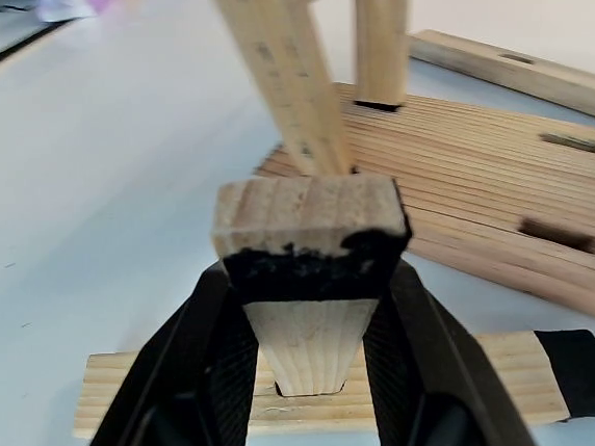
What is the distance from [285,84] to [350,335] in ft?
0.38

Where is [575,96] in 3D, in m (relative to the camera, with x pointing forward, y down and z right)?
(0.250, -0.101, 0.221)

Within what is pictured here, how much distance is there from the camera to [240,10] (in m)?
0.13

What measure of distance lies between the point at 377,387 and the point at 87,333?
0.17 meters

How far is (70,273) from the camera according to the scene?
200 millimetres

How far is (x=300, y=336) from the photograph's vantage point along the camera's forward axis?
0.08 metres

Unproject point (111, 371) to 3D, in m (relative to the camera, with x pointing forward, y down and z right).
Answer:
(0.135, 0.064, -0.079)

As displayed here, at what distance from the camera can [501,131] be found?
0.707 feet

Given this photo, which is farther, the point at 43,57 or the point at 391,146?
the point at 43,57

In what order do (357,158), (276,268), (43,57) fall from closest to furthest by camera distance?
1. (276,268)
2. (357,158)
3. (43,57)

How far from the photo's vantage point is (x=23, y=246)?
8.59 inches

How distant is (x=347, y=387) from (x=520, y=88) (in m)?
0.30

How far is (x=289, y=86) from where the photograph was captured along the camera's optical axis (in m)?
0.15

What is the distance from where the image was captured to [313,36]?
0.456 feet

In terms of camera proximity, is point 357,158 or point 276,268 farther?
point 357,158

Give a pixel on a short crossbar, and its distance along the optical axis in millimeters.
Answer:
(310, 213), 55 millimeters

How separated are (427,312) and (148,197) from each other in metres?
0.23

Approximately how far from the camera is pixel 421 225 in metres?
0.17
